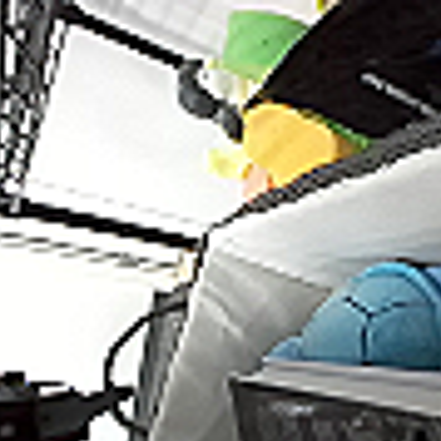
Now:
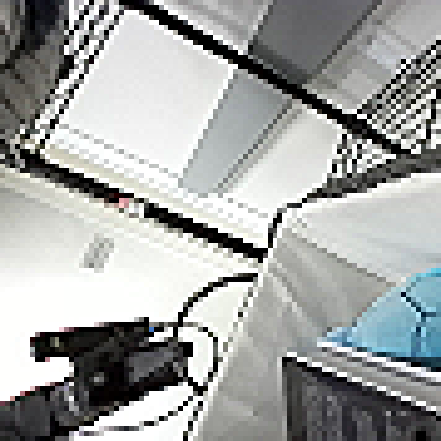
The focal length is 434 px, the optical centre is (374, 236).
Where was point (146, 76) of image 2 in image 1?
out of view
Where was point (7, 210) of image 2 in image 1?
out of view
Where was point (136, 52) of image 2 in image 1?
out of view
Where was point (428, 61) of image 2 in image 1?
out of view
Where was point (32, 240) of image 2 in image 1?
out of view
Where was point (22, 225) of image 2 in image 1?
out of view
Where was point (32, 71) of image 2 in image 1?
out of view
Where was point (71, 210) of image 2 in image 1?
out of view
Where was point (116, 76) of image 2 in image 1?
out of view
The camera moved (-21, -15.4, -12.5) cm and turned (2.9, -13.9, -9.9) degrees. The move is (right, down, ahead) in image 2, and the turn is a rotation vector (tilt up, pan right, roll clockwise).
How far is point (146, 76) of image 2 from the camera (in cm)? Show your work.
Match in image 1: out of view, so can't triangulate
Depth by eye ≈ 102.7 cm
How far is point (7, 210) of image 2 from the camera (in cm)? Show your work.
Match in image 1: out of view, so can't triangulate
Depth by eye ≈ 263.3 cm
